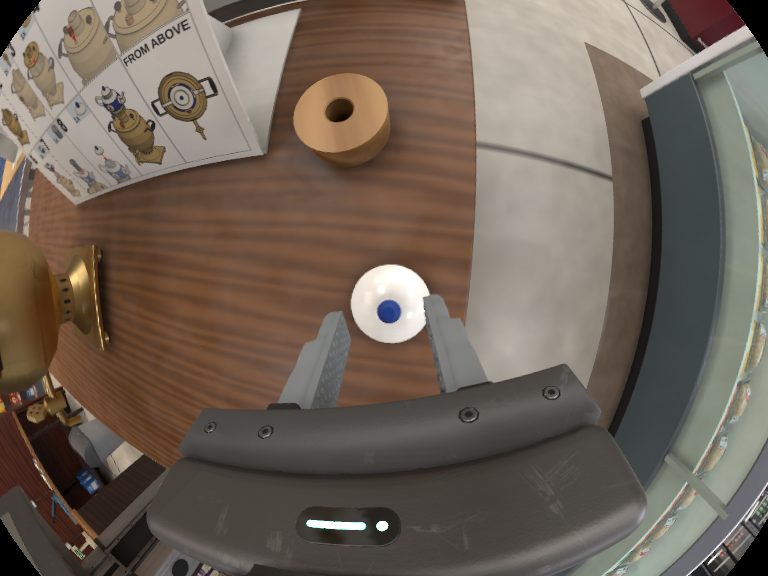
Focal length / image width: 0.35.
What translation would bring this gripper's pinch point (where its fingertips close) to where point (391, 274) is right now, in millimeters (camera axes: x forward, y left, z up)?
(39, -5, 27)

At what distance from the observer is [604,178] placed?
2.582ft

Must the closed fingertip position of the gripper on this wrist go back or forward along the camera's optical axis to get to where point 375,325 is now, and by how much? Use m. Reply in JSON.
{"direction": "forward", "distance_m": 0.042}

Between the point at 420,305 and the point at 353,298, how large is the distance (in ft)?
0.162

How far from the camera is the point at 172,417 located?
25.0 cm

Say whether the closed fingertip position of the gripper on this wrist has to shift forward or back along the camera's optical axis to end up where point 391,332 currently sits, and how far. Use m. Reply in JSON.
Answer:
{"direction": "forward", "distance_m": 0.042}

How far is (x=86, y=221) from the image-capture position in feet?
0.743

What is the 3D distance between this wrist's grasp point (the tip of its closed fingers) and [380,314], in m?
0.022

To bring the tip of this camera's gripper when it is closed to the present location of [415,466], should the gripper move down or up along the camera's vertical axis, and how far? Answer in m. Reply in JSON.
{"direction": "down", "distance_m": 0.018}

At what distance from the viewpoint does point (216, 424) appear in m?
0.061

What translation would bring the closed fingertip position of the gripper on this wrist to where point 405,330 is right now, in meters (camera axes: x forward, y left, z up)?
(0.042, -0.015, -0.013)

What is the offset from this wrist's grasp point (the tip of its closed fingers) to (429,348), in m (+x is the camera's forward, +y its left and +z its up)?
(0.059, -0.036, -0.031)

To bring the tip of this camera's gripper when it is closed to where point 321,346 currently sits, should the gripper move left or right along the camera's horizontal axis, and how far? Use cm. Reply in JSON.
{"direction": "left", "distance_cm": 2.9}

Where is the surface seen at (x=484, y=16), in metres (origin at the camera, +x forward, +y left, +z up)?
(0.715, -0.456, 1.232)

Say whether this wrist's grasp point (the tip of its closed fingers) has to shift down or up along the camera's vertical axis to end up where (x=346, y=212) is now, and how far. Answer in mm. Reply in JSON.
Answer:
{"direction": "up", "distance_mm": 76}

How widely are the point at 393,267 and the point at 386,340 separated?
0.055 m

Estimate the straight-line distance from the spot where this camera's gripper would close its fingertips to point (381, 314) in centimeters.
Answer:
2.1

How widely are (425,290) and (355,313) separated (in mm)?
54

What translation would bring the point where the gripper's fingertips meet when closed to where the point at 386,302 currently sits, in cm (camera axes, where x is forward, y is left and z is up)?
(2.1, -0.1, 0.8)

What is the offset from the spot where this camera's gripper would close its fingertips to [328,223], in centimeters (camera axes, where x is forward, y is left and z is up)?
(5.1, 4.4, 6.8)
